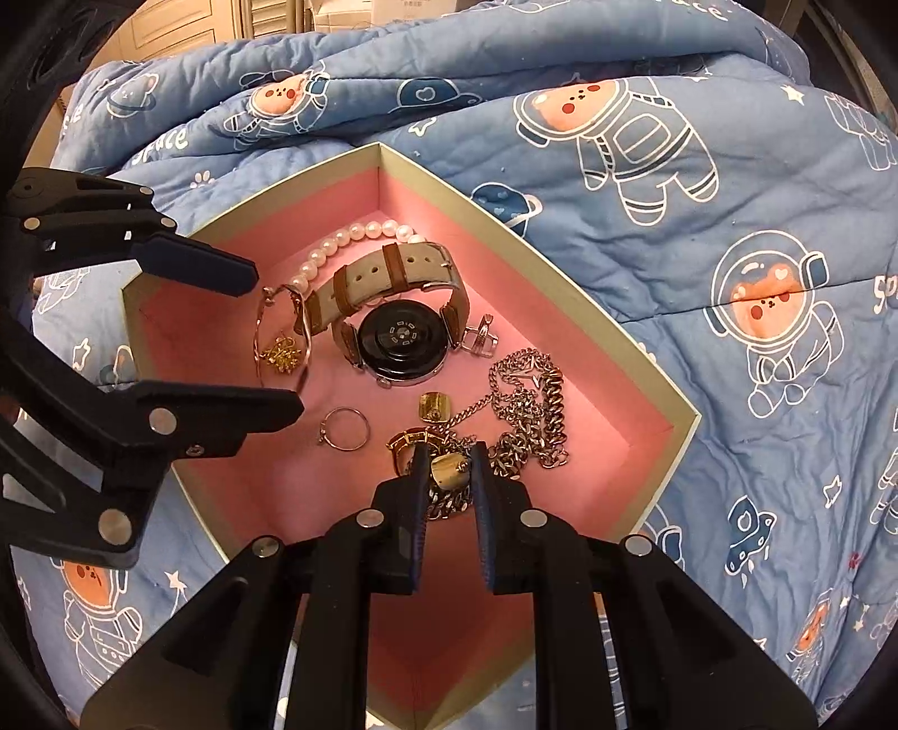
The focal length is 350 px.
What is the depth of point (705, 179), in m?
0.111
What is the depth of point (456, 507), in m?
0.126
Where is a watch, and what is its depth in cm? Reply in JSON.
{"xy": [403, 341], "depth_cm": 14.6}
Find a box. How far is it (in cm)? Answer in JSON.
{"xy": [444, 644], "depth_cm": 10.1}
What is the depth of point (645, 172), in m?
0.128
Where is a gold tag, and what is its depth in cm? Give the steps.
Pixel: (450, 470)
Edges: (447, 454), (455, 490)
Apparent size = sqrt((455 - 447)**2 + (490 - 454)**2) = 37 px
Physical size ~ 1.4 cm
Distance from the camera = focal length * physical size / apparent size = 350 * 1.4 / 37 = 13.2 cm
